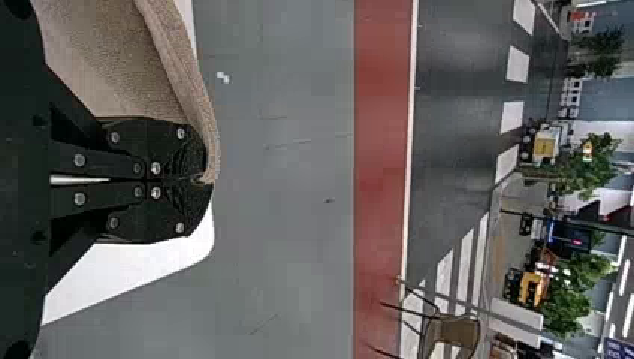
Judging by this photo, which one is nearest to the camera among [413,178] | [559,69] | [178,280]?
[178,280]

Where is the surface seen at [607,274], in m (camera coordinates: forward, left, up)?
(10.079, -8.949, -3.016)

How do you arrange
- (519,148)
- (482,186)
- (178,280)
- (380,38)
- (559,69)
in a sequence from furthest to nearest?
(559,69), (519,148), (482,186), (380,38), (178,280)

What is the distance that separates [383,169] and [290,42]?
1339 millimetres

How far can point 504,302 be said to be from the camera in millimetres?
6375

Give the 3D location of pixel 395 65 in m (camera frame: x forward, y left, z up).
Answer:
(2.574, -0.585, 0.899)

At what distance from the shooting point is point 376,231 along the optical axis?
8.883ft

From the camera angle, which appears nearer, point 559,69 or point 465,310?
point 465,310

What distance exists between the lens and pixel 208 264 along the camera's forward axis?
1509 millimetres

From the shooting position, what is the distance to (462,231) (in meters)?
4.782

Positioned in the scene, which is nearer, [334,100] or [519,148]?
[334,100]

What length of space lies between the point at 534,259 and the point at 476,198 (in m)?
7.327

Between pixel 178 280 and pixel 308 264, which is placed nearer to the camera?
pixel 178 280

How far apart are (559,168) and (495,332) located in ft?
13.059

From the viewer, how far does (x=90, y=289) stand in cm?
43.0

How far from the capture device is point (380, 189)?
266.8 cm

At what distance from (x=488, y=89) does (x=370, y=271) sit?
362.4 centimetres

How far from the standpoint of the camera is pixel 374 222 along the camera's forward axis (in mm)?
2672

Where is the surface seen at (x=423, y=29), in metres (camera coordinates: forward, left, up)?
(2.879, -0.910, 1.328)

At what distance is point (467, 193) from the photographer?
4701mm

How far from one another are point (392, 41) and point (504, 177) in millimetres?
5338

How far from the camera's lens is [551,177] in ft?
23.712

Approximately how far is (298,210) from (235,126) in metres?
0.652
